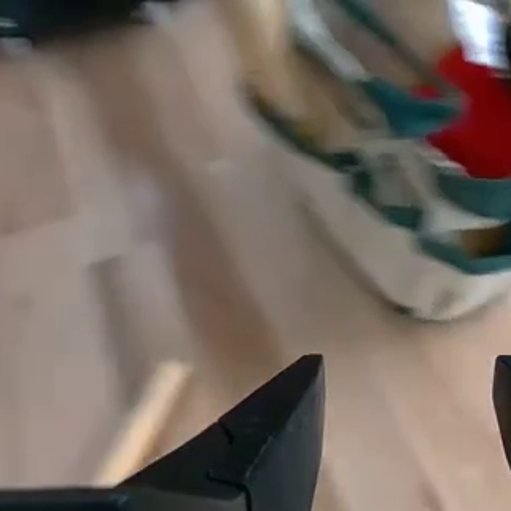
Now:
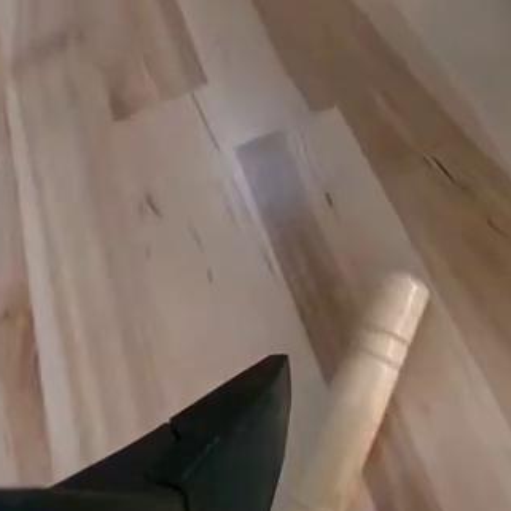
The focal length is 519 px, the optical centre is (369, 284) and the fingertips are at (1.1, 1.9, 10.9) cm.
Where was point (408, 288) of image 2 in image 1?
[178, 368]
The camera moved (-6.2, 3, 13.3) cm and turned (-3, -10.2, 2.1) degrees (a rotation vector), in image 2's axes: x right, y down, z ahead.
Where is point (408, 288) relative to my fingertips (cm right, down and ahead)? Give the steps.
Match in image 1: (178, 368)
Lens distortion: small
Corrected for the turn = (178, 368) rotated by (3, 10.2, -2.1) degrees = (281, 342)
Shift in x = 281 − 408 = -127 px
Pixels from centre = 281 − 369 = -88 px
Depth = (focal length × move right − pixels from centre × move ahead) ÷ shift = (519 × (-6.2) − (-88) × 13.3) ÷ (-127) = (-3217.8 − (-1170.4)) ÷ (-127) = -2047.4 ÷ (-127) = 16.1 cm
Right of the camera = (x − centre x) × depth ÷ focal length = (408 − 369) × 16.1 ÷ 519 = 1.2 cm
Down from the camera = (y − centre y) × depth ÷ focal length = (288 − 284) × 16.1 ÷ 519 = 0.1 cm
Offset = (right, down, depth) − fingertips = (1.2, 0.1, 16.1) − (1.1, 1.9, 10.9) = (0.1, -1.8, 5.2) cm
Between the fingers? no
